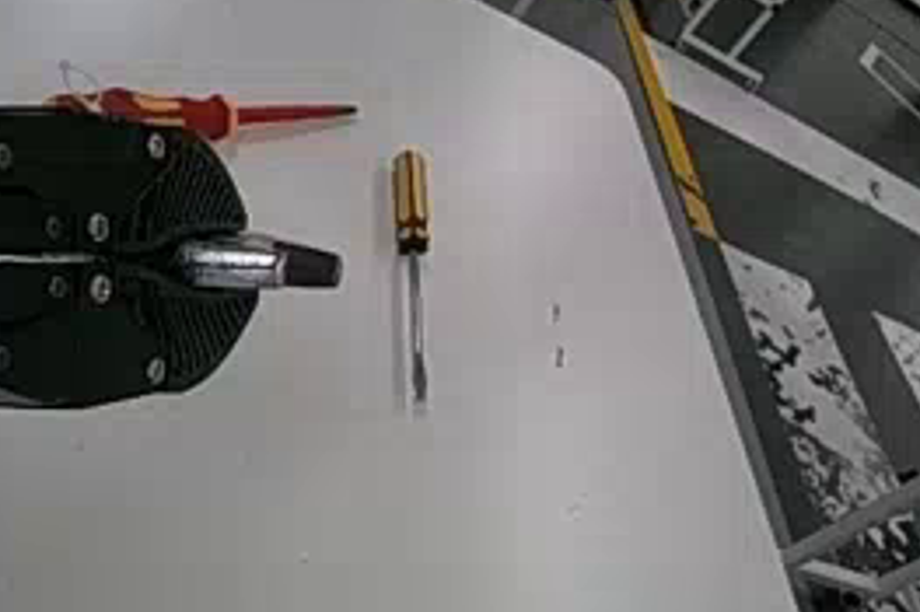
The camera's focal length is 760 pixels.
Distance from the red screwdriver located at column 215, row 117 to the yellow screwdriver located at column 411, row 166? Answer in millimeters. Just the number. 119
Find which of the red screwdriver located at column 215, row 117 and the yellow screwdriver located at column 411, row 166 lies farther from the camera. yellow screwdriver
